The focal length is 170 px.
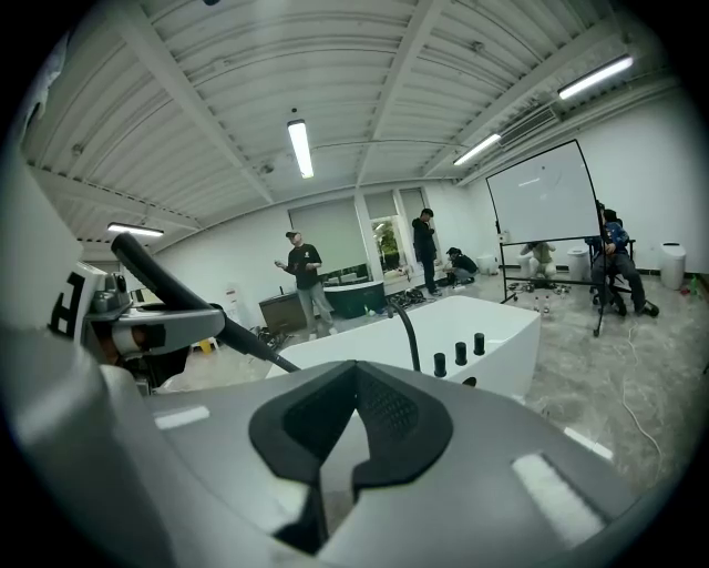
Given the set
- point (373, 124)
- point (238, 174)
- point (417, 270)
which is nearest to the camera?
point (373, 124)

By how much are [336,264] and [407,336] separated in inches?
108.95

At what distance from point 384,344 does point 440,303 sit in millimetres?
549

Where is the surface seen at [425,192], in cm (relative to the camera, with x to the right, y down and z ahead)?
(168.6, -222.6, 375.8)

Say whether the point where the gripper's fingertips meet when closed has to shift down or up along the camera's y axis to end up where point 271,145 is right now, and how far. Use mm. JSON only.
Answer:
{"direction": "up", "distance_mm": 1860}

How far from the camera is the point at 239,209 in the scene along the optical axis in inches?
115.85

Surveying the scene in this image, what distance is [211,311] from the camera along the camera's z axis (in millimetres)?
122

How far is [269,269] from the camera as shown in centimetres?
334.3

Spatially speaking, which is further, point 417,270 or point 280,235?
point 417,270

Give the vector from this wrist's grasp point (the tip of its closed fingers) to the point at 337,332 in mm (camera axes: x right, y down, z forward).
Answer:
(-318, 725, 2380)

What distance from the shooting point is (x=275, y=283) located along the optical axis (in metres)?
3.384

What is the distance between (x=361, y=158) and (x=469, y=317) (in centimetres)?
291.4

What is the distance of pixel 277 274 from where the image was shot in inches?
133.16

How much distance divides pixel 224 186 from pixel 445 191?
4.912 meters

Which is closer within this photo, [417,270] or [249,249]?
[249,249]

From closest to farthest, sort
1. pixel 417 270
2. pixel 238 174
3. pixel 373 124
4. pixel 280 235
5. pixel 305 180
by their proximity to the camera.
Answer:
pixel 373 124
pixel 238 174
pixel 305 180
pixel 280 235
pixel 417 270

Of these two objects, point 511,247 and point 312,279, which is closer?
point 312,279

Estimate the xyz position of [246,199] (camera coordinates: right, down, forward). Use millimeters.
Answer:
(-2245, -1645, 2799)

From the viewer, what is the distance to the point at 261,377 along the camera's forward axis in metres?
1.697

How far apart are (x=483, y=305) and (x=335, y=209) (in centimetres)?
342.8

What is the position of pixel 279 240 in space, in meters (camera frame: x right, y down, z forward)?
(-1.686, -0.879, 3.340)

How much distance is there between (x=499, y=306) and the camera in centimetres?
86.5

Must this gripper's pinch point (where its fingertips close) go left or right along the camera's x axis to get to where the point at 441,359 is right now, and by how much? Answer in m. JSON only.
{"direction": "right", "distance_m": 0.291}

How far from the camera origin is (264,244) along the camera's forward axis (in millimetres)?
3286

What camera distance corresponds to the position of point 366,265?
12.621ft

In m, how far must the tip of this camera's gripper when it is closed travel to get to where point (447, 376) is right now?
0.594

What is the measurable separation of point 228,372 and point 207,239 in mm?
3007
